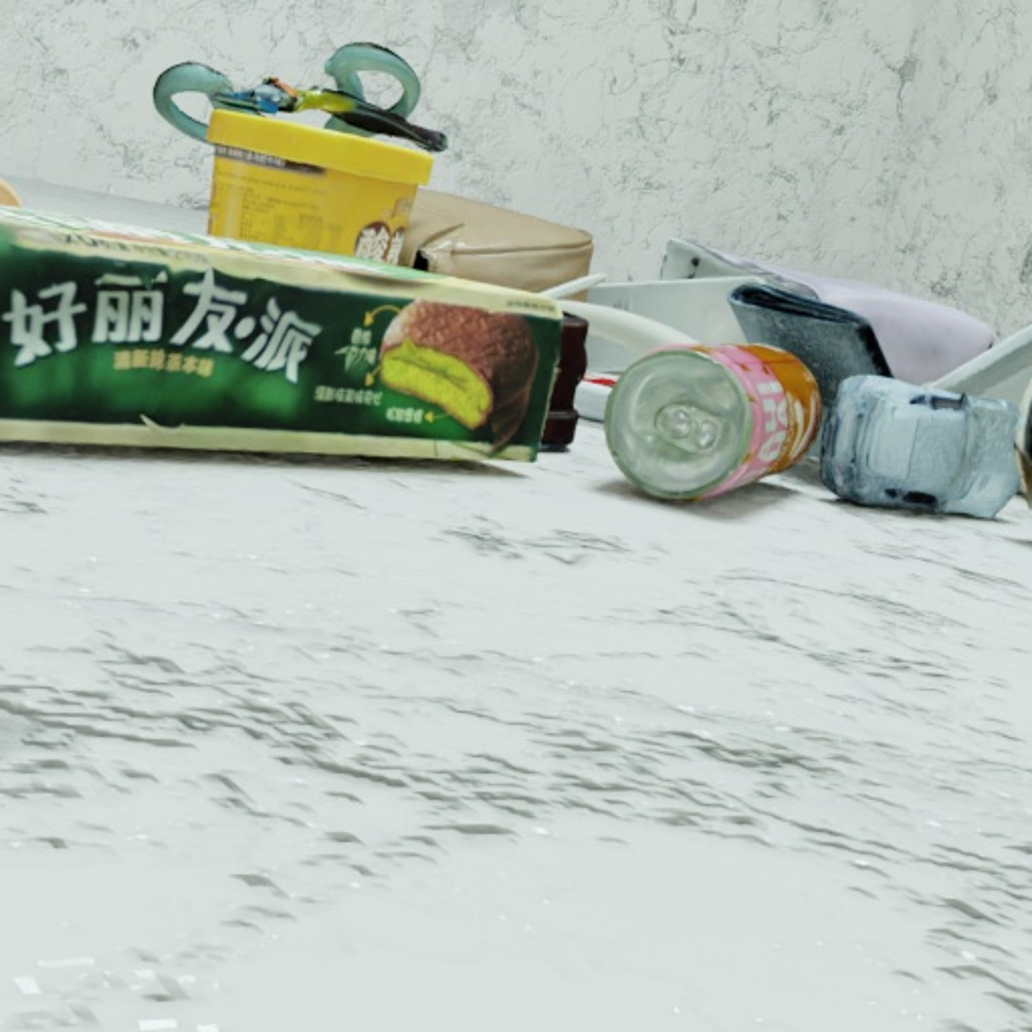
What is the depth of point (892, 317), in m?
1.188
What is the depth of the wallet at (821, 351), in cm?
87.0
